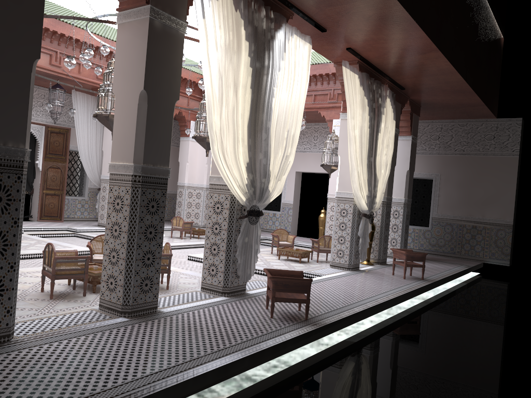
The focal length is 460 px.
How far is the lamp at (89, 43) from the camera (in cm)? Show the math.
Edge pixels: (89, 22), (87, 59)
Real span ≈ 33.3 cm
Span in pixels = √((89 - 87)² + (59 - 22)²) = 37 px
Distance = focal length · real span / span in pixels = 460 · 33.3 / 37 = 414.0 cm
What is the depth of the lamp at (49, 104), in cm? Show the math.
Edge pixels: (51, 81), (45, 108)
Real span ≈ 31.6 cm
Span in pixels = √((51 - 45)² + (108 - 81)²) = 28 px
Distance = focal length · real span / span in pixels = 460 · 31.6 / 28 = 519.1 cm
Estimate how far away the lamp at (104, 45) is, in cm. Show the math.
Edge pixels: (105, 14), (107, 54)
Real span ≈ 35.7 cm
Span in pixels = √((107 - 105)² + (54 - 14)²) = 40 px
Distance = focal length · real span / span in pixels = 460 · 35.7 / 40 = 410.6 cm
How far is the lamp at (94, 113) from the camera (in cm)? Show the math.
Edge pixels: (96, 96), (96, 121)
Real span ≈ 30.7 cm
Span in pixels = 121 - 96 = 25 px
Distance = focal length · real span / span in pixels = 460 · 30.7 / 25 = 564.9 cm
